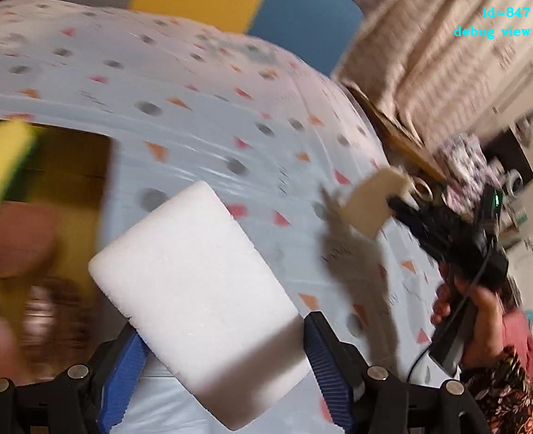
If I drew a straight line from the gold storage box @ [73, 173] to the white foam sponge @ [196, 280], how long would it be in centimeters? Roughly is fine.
21 centimetres
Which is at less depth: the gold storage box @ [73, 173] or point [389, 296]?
the gold storage box @ [73, 173]
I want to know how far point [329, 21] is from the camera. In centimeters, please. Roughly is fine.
84 centimetres
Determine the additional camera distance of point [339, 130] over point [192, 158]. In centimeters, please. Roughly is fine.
24 centimetres
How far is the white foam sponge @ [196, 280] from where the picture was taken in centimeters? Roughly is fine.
10 centimetres
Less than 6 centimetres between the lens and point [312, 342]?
nope
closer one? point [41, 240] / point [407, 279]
point [41, 240]
